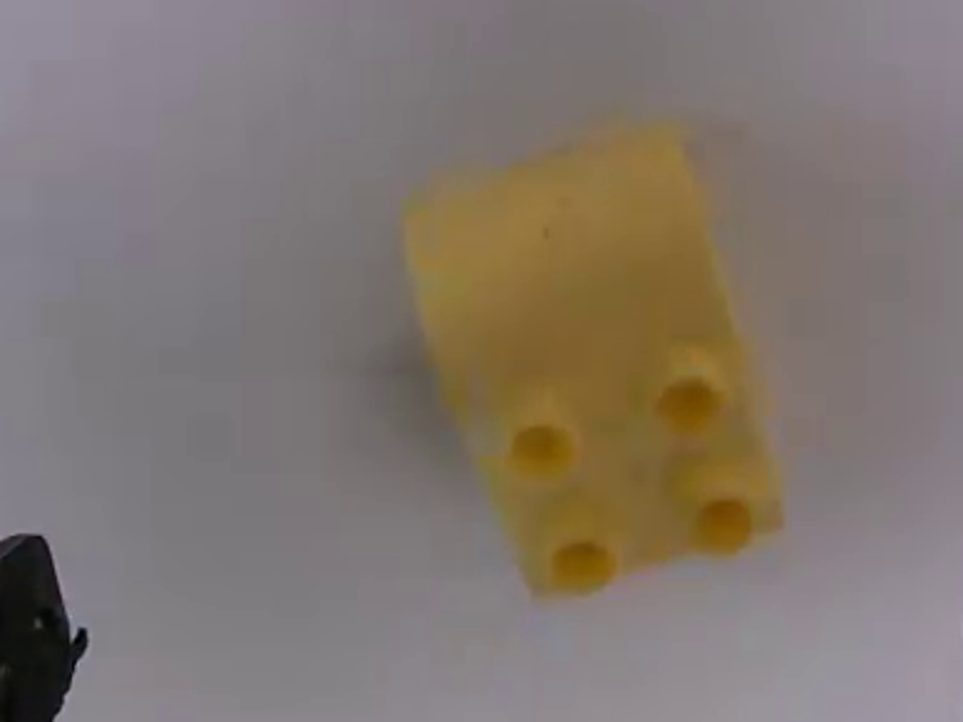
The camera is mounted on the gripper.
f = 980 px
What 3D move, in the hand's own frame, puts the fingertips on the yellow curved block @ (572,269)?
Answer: 0.5 centimetres to the right, 2.5 centimetres up, 1.8 centimetres forward
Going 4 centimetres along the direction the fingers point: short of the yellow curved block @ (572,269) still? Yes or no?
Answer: No
